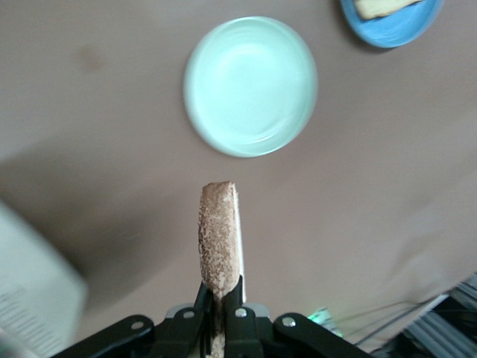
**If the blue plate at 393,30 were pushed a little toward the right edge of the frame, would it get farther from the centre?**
yes

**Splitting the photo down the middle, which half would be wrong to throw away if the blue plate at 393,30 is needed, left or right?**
right

